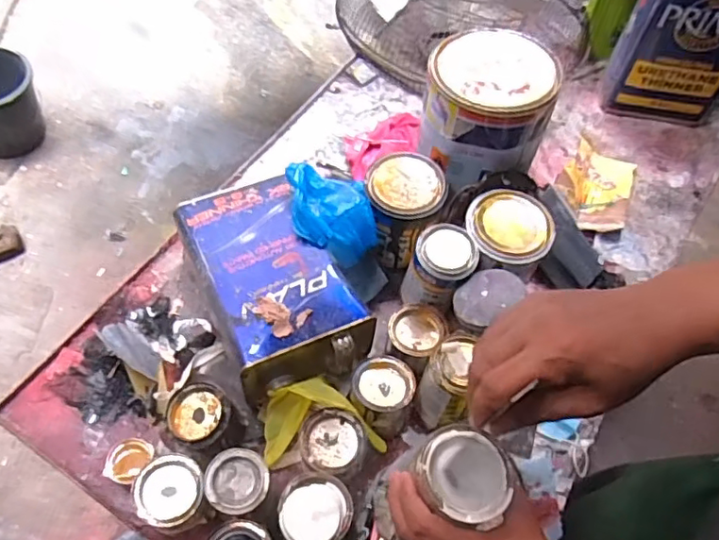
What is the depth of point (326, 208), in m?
0.66
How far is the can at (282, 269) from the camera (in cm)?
71.0
